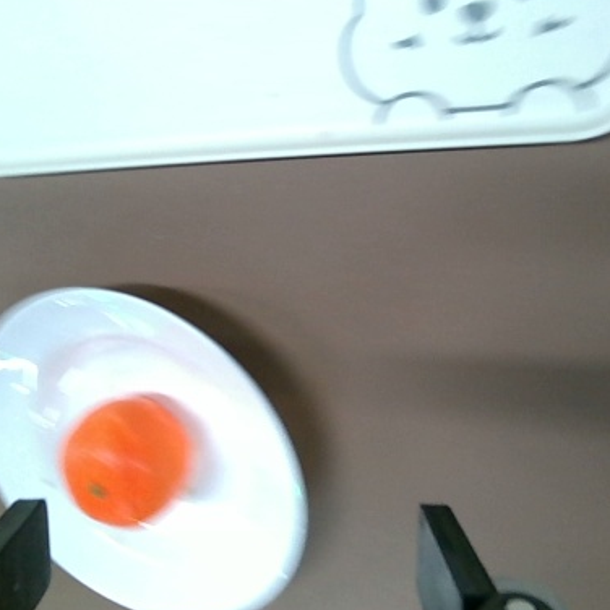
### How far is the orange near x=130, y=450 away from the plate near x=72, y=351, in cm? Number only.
7.9

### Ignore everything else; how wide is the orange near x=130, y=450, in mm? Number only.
71

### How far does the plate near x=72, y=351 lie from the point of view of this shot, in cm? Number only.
37.9

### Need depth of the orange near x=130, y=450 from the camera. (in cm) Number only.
33.6

